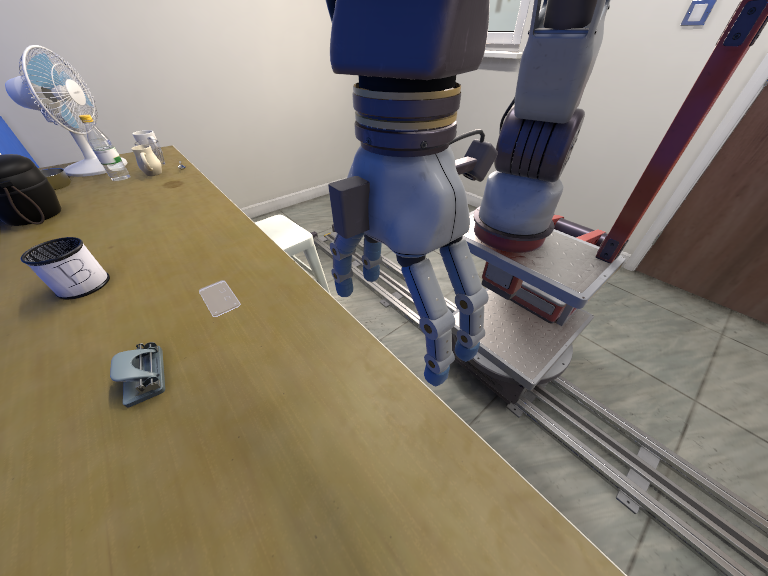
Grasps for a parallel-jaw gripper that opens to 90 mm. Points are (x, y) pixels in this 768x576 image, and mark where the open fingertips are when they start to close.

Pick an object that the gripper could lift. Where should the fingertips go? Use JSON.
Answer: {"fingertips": [[107, 395], [167, 364]]}

